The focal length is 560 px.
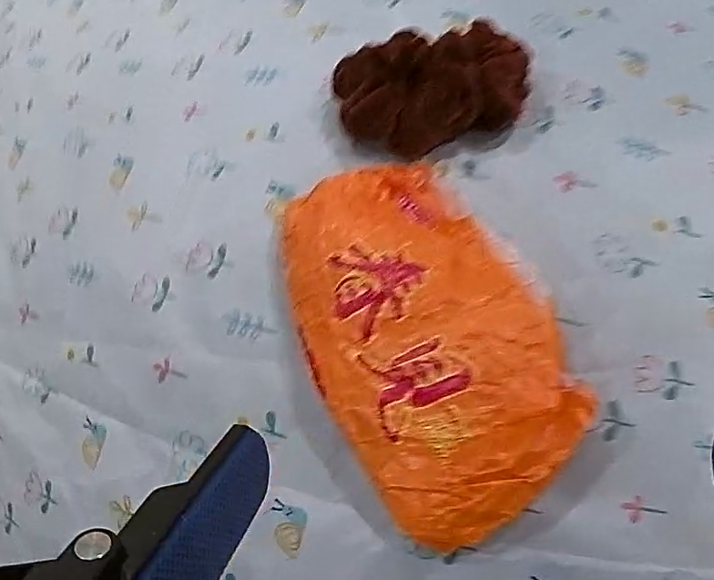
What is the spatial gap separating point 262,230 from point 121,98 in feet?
0.462

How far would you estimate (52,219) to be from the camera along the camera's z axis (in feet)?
0.897

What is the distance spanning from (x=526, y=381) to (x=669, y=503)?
0.077 m

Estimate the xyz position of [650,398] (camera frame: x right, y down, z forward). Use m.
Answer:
(0.108, 0.042, 0.187)

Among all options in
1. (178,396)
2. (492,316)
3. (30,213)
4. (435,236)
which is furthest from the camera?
(30,213)

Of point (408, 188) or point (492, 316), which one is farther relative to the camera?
point (408, 188)

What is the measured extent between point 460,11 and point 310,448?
23.3 cm

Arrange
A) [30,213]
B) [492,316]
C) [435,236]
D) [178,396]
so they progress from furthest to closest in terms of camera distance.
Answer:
[30,213] → [178,396] → [435,236] → [492,316]

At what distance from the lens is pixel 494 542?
180 mm

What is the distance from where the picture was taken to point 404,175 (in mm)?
218

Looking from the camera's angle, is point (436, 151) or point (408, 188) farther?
point (436, 151)

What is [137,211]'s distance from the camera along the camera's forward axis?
26.3 cm

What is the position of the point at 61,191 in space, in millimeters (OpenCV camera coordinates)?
(-168, -51, 279)

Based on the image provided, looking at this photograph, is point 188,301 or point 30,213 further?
point 30,213

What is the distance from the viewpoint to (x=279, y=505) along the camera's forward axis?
20.0 centimetres

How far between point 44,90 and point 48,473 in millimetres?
241

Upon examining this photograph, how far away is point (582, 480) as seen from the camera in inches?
7.17

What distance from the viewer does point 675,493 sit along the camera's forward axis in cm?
17.2

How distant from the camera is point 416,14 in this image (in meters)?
0.280

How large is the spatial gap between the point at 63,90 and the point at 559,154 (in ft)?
0.998

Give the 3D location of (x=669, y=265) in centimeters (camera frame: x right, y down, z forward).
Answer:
(12.7, -0.9, 20.4)

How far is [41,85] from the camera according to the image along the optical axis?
0.322m

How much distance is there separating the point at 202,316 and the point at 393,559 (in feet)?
0.408
